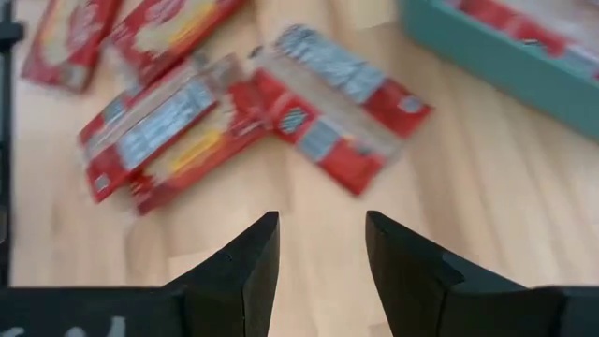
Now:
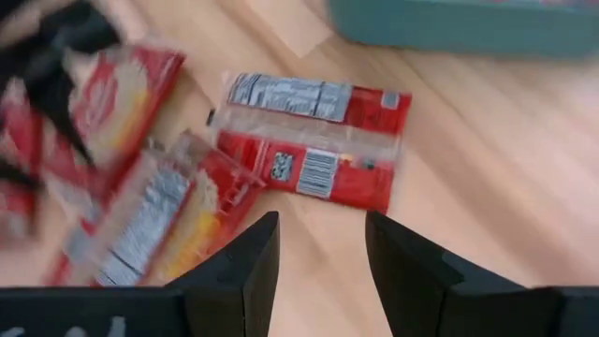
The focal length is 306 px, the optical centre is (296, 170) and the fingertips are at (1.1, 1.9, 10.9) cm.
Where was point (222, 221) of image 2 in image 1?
[227, 142]
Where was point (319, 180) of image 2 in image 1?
[317, 145]
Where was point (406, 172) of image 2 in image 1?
[392, 172]
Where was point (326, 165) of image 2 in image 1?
[327, 135]
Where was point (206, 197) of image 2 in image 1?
[222, 118]
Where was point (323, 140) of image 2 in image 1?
[337, 114]
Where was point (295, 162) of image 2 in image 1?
[305, 121]
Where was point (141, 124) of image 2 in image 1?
[197, 33]
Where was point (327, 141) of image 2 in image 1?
[339, 116]
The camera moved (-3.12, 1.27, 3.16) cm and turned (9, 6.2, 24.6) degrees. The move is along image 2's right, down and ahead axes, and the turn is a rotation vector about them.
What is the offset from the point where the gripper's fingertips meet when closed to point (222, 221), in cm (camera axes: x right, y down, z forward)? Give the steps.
Match in image 1: (227, 142)
Lens distortion: small
Corrected for the turn = (227, 142) rotated by (-9, -6.2, -24.6) degrees = (196, 228)
Shift in x = 196 - 222 = -26 px
Pixels from centre = 196 - 296 = -100 px
Depth = (focal length · move right - pixels from centre · move ahead) / shift = (306 · (-3.12) - (-100) · 3.16) / (-26) = (-954.72 - (-316)) / (-26) = -638.72 / (-26) = 24.6 cm
Right of the camera = (x - centre x) · depth / focal length = (222 - 296) · 24.6 / 306 = -5.9 cm
Down from the camera = (y - centre y) · depth / focal length = (221 - 170) · 24.6 / 306 = 4.1 cm
From the fingertips = (right, down, depth) - fingertips = (-5.9, 4.1, 24.6) - (1.1, 1.9, 10.9) = (-7.0, 2.2, 13.7) cm
Between the fingers? no
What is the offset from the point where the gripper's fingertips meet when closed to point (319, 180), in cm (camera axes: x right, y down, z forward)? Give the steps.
Match in image 1: (317, 145)
Lens distortion: small
Corrected for the turn = (317, 145) rotated by (-9, -6.2, -24.6) degrees = (283, 192)
Shift in x = 283 - 319 = -36 px
Pixels from centre = 283 - 296 = -13 px
Depth = (focal length · move right - pixels from centre · move ahead) / shift = (306 · (-3.12) - (-13) · 3.16) / (-36) = (-954.72 - (-41.08)) / (-36) = -913.64 / (-36) = 25.4 cm
Right of the camera = (x - centre x) · depth / focal length = (319 - 296) · 25.4 / 306 = 1.9 cm
Down from the camera = (y - centre y) · depth / focal length = (180 - 170) · 25.4 / 306 = 0.8 cm
From the fingertips = (right, down, depth) - fingertips = (1.9, 0.8, 25.4) - (1.1, 1.9, 10.9) = (0.8, -1.1, 14.5) cm
Between the fingers? no
